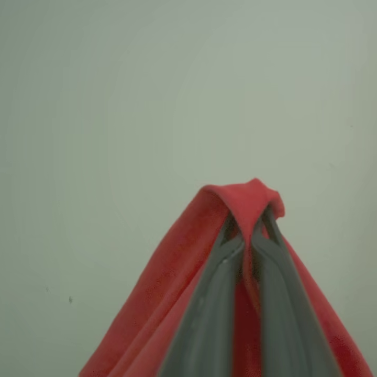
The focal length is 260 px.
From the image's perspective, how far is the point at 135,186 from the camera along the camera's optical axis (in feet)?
1.351

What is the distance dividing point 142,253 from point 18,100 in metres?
0.253

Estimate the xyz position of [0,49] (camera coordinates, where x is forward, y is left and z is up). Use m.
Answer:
(0.375, 0.237, 0.177)

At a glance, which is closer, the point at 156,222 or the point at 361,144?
the point at 156,222

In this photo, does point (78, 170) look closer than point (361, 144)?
Yes

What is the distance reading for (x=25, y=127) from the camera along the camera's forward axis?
0.366 meters

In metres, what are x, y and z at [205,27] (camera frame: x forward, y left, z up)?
(0.447, -0.030, 0.276)

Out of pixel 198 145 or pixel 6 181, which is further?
pixel 198 145

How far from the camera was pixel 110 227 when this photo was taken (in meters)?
0.392

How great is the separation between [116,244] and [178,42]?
33.4cm

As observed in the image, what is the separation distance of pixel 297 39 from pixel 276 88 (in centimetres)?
10.2

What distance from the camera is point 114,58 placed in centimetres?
39.0

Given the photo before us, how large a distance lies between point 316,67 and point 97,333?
58.7cm

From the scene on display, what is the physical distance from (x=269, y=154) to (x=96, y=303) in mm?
375

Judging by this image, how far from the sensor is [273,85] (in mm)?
458

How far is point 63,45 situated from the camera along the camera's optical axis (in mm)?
379

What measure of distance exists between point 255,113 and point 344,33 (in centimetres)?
24.5

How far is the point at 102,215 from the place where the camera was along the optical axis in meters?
0.388

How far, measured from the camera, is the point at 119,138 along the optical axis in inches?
15.56

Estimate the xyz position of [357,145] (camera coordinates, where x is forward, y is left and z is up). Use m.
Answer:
(0.467, -0.344, 0.090)

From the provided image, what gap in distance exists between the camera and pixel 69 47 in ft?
1.243
